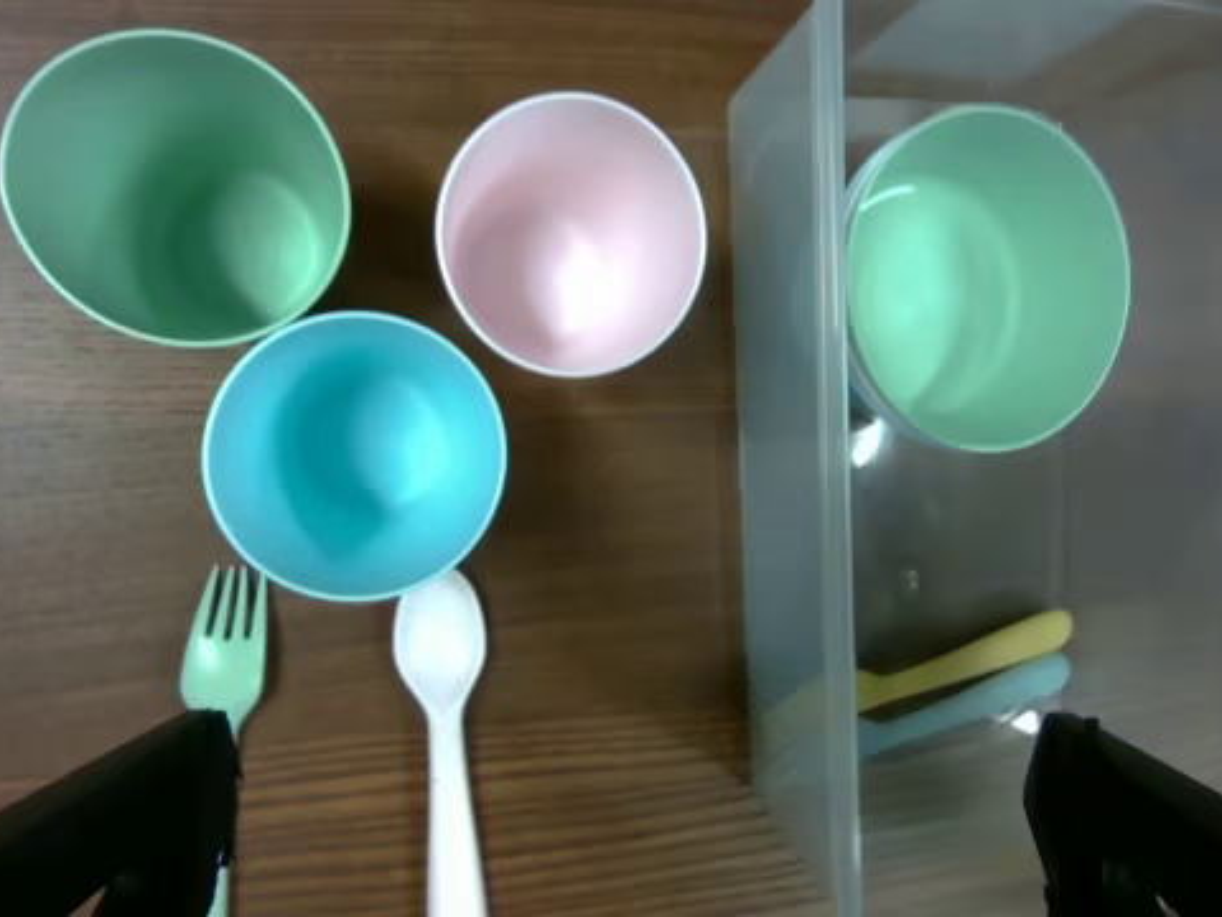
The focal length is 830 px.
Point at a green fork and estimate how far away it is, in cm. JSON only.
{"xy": [222, 663], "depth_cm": 28.1}
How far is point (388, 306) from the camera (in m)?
0.29
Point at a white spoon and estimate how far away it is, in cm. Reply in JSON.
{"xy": [439, 640], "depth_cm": 30.2}
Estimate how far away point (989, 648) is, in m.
0.36
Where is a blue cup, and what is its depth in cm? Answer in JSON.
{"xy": [355, 431], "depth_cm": 29.0}
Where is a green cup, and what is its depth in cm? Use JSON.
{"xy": [986, 230], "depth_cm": 33.2}
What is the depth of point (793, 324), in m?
0.26
